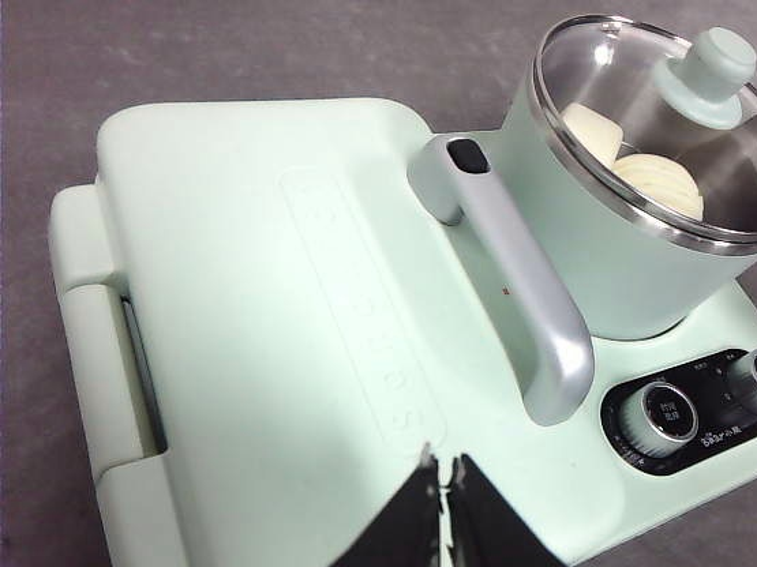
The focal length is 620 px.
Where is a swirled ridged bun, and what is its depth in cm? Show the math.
Position in the image: (659, 177)
Edge pixels: (621, 159), (702, 199)
Apparent size = √((702 - 621)² + (199 - 159)²) = 90 px
Physical size ≈ 4.8 cm
Depth = focal length × physical size / apparent size = 620 × 4.8 / 90 = 33.1 cm
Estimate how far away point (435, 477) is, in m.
0.111
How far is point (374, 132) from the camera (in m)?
0.324
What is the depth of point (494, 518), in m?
0.094
